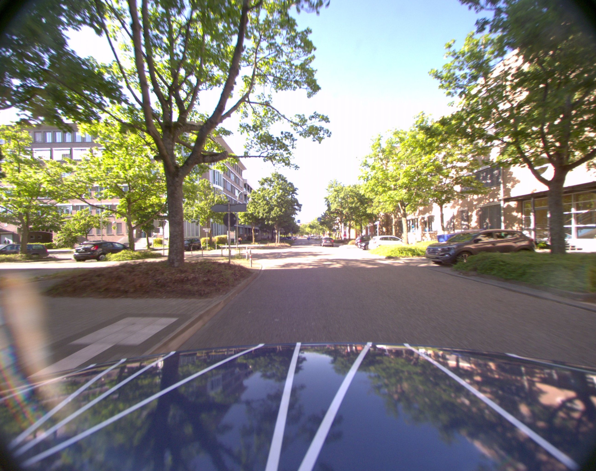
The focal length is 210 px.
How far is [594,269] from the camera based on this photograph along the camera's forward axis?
5.69m

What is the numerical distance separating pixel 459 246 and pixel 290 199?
27.5m

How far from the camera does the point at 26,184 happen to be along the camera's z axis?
49.3ft

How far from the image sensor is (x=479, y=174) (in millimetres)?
21443

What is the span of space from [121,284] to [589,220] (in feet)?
85.9

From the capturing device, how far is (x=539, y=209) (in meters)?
16.1

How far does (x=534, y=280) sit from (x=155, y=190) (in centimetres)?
1972

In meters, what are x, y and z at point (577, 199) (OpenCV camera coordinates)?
(22.89, -3.15, 17.22)

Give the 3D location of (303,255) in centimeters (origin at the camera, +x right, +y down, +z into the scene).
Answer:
(42, 150, 1833)

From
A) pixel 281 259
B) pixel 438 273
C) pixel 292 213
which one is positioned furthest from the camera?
pixel 292 213

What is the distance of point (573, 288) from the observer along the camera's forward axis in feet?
16.3

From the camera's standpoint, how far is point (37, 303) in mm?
4737

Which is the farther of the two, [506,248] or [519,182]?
[519,182]

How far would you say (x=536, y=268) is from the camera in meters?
6.12

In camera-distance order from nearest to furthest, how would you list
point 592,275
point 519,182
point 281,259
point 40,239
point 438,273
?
point 592,275
point 438,273
point 281,259
point 519,182
point 40,239

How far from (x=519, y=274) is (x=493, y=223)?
58.4ft

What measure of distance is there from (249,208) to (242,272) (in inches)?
1216

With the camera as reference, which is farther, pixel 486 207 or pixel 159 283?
pixel 486 207

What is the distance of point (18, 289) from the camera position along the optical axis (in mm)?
6132

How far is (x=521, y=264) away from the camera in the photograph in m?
6.83

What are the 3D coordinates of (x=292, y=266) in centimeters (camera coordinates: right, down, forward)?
(-35, 155, 1146)

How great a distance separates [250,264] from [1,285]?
849 centimetres

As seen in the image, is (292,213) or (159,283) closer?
(159,283)
